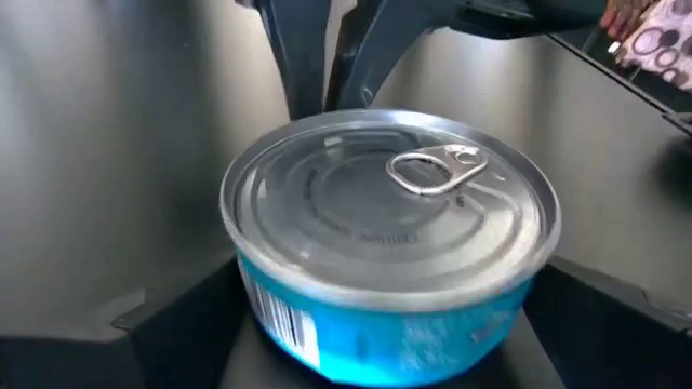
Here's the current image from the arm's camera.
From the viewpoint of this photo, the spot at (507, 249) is 7.5 centimetres away.
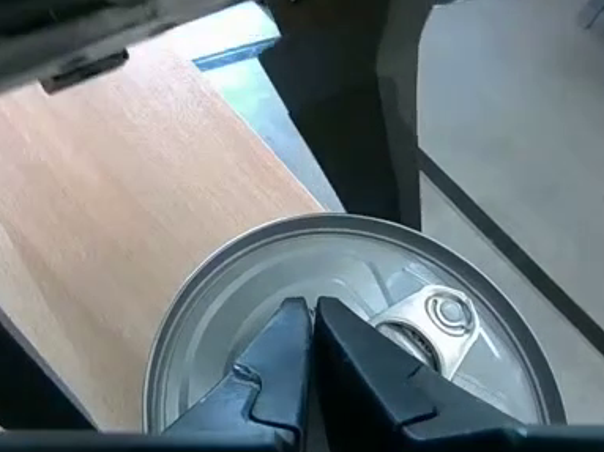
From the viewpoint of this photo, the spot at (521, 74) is 208.5 centimetres away.
